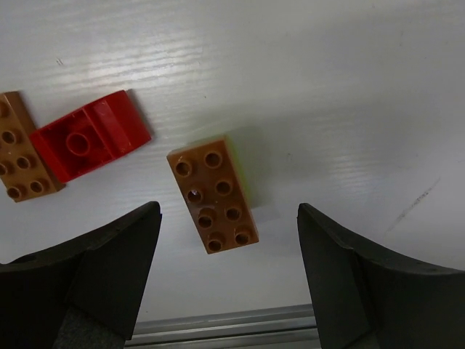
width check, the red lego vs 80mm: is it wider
Nope.

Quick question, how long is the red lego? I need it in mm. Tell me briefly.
Looks like 58mm.

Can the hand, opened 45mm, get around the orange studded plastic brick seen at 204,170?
Yep.

